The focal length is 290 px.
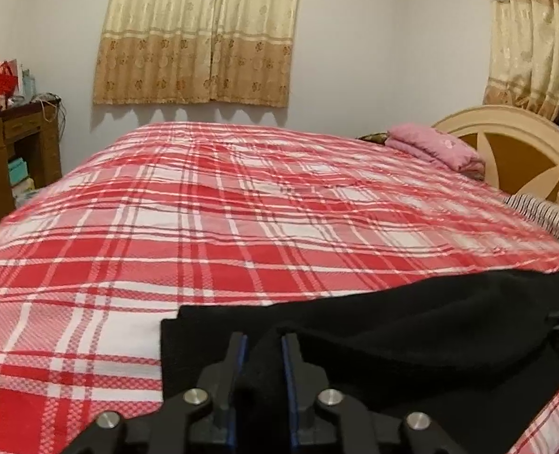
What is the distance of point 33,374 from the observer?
88 mm

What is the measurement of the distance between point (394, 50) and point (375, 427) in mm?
2996

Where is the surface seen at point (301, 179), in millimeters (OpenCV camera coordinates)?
(42, -94, 560)

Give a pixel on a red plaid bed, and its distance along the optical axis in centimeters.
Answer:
(178, 241), 24.8 centimeters

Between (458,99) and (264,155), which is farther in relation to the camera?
(458,99)

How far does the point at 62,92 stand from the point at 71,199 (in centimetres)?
223.3

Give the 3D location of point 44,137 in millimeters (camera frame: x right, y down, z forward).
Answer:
(-1628, -718, 1466)

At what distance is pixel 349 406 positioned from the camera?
0.066 m

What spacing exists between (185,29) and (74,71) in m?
0.922

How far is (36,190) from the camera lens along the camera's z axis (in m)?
1.401

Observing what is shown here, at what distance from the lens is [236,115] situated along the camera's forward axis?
219.1cm

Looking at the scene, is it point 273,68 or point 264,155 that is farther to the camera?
point 273,68

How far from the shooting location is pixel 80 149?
6.142 feet

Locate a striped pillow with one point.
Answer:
(553,226)

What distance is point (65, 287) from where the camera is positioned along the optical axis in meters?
0.154

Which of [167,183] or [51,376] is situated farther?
[167,183]

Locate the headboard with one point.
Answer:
(516, 145)

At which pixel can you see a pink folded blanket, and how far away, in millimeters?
[436,148], 1406 millimeters

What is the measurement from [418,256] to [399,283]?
0.099 metres

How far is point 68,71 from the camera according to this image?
5.145 ft

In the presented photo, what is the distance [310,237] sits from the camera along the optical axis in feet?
1.060
